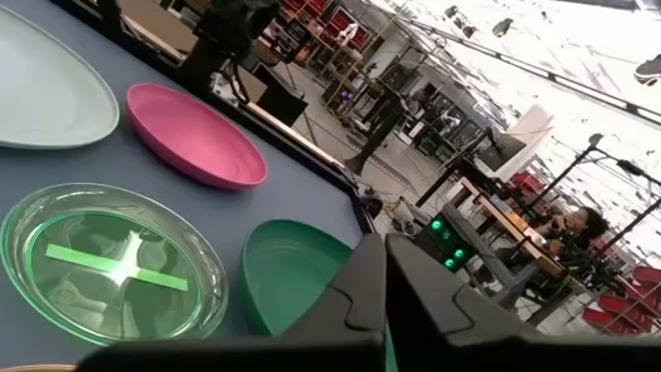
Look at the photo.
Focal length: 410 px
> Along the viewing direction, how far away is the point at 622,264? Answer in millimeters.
3625 mm
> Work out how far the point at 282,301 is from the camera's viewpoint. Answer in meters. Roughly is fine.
0.39 m
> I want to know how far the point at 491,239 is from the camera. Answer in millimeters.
3721 mm
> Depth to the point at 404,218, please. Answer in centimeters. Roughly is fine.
450 cm
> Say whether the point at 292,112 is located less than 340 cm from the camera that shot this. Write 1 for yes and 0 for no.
1
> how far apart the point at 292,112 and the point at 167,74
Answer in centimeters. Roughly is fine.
195 cm
